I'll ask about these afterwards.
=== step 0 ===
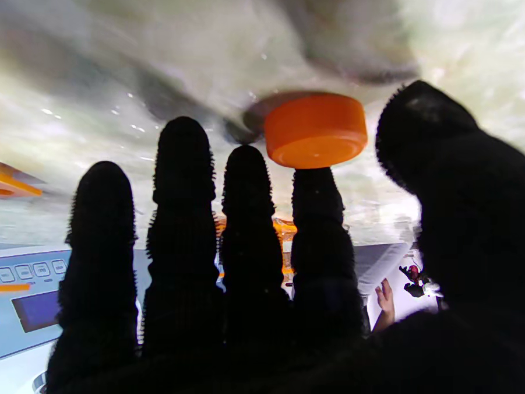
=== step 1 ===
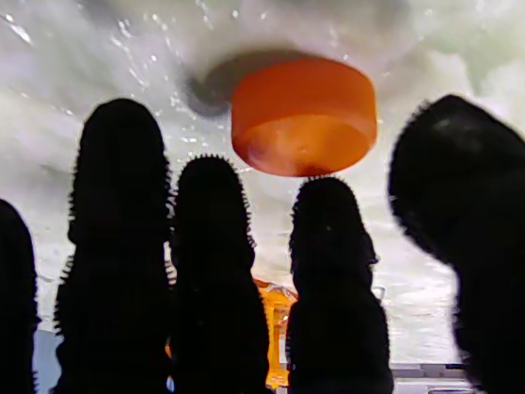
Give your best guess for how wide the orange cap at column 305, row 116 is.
Around 3.2 cm
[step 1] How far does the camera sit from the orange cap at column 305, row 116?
Around 10.9 cm
